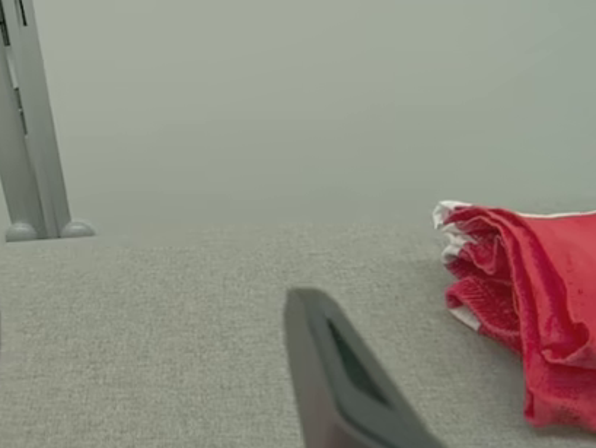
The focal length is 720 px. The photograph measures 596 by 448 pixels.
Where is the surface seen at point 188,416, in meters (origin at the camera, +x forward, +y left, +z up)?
(0.322, 0.048, -0.088)

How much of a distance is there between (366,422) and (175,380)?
0.899ft

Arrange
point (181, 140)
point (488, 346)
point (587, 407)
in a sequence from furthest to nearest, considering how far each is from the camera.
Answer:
point (181, 140) > point (488, 346) > point (587, 407)

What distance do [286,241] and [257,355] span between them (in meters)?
0.134

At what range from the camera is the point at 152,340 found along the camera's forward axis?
0.374 meters

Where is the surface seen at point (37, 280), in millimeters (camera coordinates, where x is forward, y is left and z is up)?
(434, 163, -36)

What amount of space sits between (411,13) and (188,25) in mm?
215

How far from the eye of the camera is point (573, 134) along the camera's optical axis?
0.831m

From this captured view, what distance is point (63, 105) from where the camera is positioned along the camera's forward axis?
0.744 meters

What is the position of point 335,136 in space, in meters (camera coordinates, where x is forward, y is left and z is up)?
(0.796, -0.037, 0.091)

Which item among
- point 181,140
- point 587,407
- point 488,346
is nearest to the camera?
point 587,407

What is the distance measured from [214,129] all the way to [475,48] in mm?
265

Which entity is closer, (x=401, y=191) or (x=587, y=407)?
(x=587, y=407)

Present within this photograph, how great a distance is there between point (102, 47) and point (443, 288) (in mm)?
457

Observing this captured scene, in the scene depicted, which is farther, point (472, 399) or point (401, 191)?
point (401, 191)

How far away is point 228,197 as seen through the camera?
81.3 centimetres

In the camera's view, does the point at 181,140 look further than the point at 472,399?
Yes

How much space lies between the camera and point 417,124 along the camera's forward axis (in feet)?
2.632

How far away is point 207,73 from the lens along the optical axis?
0.748 meters

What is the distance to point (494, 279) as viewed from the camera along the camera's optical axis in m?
0.384

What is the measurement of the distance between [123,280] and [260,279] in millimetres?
84

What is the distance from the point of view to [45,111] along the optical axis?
29.41 inches

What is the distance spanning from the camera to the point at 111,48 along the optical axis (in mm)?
724
